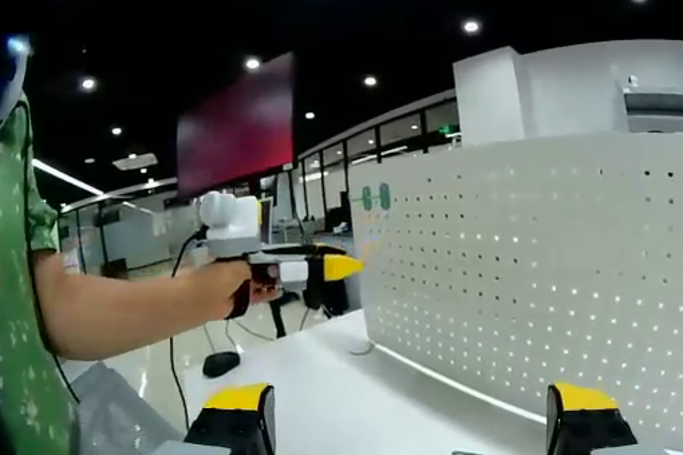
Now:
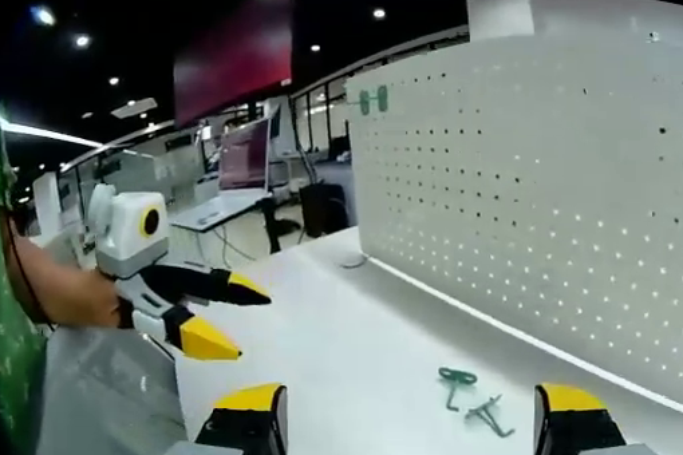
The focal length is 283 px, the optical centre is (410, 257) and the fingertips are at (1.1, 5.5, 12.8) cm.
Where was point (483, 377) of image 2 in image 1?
out of view
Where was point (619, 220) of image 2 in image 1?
[612, 289]
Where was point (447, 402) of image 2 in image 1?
out of view
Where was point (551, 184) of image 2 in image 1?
[547, 261]
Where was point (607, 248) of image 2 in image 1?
[603, 316]
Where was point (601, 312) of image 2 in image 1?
[601, 372]
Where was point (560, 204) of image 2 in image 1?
[557, 280]
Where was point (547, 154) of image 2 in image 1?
[542, 234]
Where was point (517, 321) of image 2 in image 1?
[522, 392]
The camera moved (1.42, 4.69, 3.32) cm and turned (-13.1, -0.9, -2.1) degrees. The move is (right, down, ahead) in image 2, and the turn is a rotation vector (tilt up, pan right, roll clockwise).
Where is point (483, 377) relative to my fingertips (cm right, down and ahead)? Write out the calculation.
Same point in image 1: out of view, so can't triangulate
Depth ~ 29.7 cm
Right of the camera ~ 8.4 cm
Down from the camera ~ 13.8 cm
Offset = (right, down, depth) - fingertips = (8.4, 13.8, 29.7) - (1.1, 5.5, 12.8) = (7.3, 8.3, 16.9) cm
Between the fingers? no
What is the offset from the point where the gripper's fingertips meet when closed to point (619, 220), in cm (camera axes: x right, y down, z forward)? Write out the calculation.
Same point in image 1: (612, 289)
Lens distortion: too large to triangulate
Depth ~ 21.4 cm
Right of the camera ~ 19.8 cm
Down from the camera ~ -3.5 cm
Offset = (right, down, depth) - fingertips = (19.8, -3.5, 21.4) - (1.1, 5.5, 12.8) = (18.7, -9.0, 8.6) cm
Between the fingers? no
